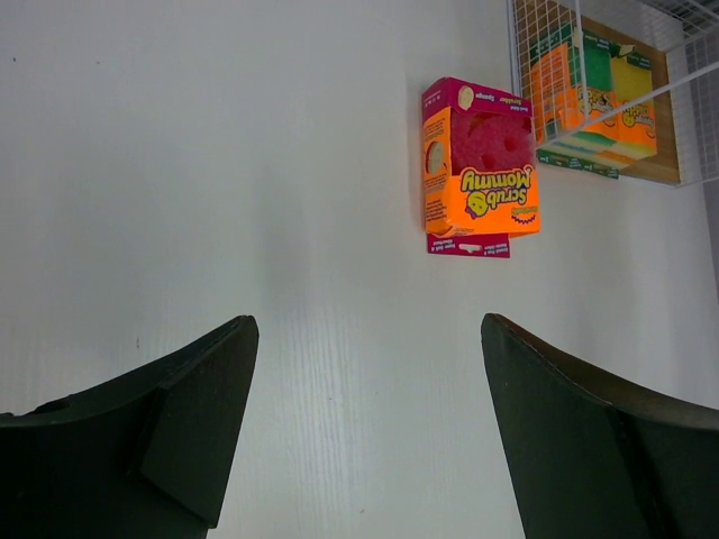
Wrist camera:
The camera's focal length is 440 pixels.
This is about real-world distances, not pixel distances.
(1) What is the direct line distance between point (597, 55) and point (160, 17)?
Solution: About 41.4cm.
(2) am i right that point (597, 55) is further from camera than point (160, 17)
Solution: Yes.
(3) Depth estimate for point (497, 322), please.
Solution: About 13.4cm.
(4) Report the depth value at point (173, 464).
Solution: About 8.8cm.
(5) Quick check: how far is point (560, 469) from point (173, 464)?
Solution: About 7.8cm.
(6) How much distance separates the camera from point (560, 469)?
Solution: About 8.8cm.
